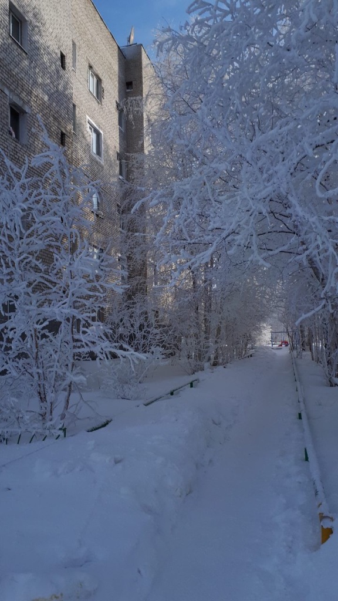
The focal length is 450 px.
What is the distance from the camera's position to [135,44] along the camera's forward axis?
2177 cm

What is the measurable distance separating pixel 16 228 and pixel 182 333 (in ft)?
28.8

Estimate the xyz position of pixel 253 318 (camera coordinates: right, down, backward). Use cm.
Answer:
(310, 66, -1672)

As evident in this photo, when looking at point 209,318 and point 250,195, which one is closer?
point 250,195

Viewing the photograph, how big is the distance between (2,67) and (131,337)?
7622 mm

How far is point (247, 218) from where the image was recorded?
3879mm

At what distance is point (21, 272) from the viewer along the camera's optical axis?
202 inches

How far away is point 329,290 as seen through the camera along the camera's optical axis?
4133 mm

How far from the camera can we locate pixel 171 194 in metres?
9.06

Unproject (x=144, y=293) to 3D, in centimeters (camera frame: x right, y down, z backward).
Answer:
(-74, -20, -1373)

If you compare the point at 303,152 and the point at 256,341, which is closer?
the point at 303,152

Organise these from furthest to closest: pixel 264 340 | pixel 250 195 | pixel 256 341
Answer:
pixel 264 340 > pixel 256 341 > pixel 250 195

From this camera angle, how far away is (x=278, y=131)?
11.3 ft

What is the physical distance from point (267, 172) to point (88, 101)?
1575 centimetres

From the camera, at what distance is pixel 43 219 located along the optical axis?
17.1ft

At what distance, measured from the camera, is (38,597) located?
2.23 m

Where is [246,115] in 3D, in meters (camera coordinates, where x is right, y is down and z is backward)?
(0.79, -1.88, -4.62)

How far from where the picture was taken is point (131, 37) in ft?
74.5

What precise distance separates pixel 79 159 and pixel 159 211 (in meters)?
5.53

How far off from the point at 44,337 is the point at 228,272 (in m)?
2.74

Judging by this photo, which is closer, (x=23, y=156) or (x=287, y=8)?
(x=287, y=8)

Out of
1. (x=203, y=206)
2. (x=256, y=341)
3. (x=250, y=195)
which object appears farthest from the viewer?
(x=256, y=341)

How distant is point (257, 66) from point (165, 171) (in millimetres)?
8110
